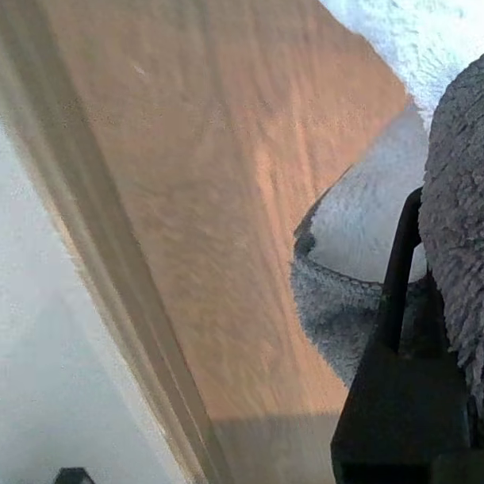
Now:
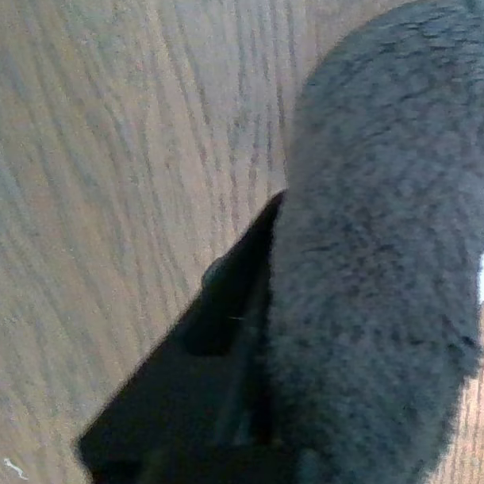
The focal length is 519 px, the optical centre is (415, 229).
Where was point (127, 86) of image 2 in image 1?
out of view
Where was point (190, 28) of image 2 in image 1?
out of view
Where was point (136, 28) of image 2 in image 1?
out of view
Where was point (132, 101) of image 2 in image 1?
out of view
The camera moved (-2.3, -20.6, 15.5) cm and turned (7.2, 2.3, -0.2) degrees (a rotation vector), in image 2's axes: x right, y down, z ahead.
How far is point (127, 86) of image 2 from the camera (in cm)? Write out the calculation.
Same point in image 1: out of view, so can't triangulate
Depth by eye ~ 17.9 cm
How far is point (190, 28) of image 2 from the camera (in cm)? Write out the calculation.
Same point in image 1: out of view, so can't triangulate
Depth by eye ~ 17.2 cm
